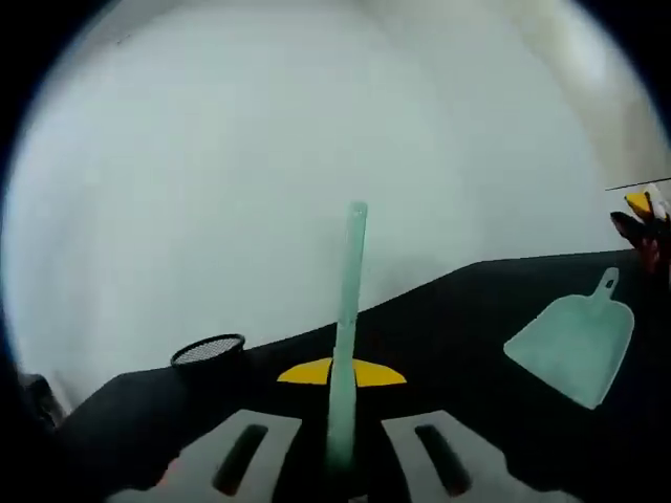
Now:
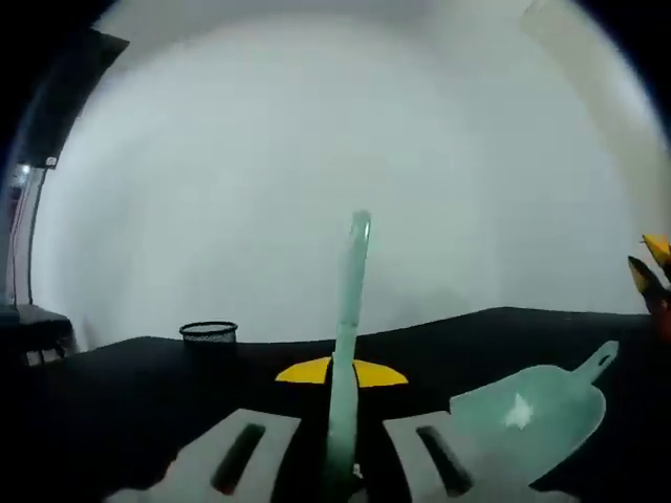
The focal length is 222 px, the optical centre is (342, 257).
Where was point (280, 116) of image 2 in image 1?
[234, 94]
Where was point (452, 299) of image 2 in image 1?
[437, 259]
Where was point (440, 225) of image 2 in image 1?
[414, 188]
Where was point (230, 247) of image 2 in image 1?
[197, 246]
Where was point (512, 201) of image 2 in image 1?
[479, 159]
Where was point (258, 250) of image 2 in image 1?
[230, 243]
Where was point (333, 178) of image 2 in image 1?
[301, 151]
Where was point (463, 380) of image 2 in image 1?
[500, 328]
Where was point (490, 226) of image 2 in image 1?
[458, 185]
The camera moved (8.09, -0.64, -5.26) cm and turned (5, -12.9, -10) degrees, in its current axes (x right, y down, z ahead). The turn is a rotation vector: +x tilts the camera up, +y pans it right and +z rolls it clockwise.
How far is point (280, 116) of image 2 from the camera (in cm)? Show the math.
Same point in image 1: (234, 94)
Lens distortion: too large to triangulate
Depth ≈ 57.1 cm
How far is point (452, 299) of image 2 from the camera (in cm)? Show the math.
Same point in image 1: (437, 259)
Lens distortion: too large to triangulate
Depth ≈ 59.8 cm
